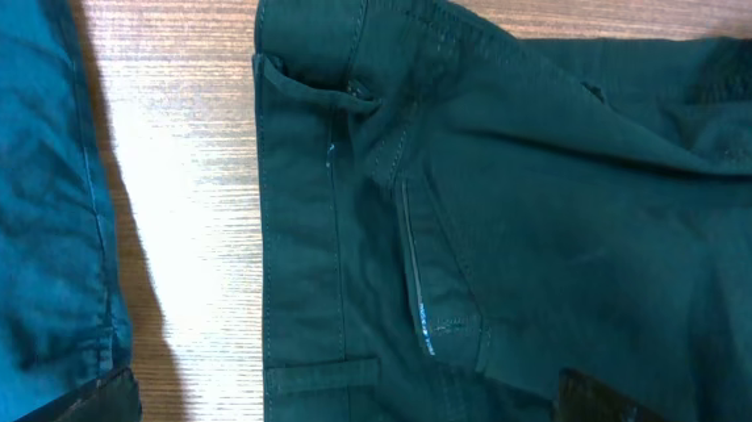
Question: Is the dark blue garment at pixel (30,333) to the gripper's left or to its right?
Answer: left

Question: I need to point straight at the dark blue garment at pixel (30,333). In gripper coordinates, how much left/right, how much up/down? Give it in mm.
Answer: 122 mm left, then 33 mm down

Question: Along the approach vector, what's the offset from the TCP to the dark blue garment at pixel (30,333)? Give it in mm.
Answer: 59 mm

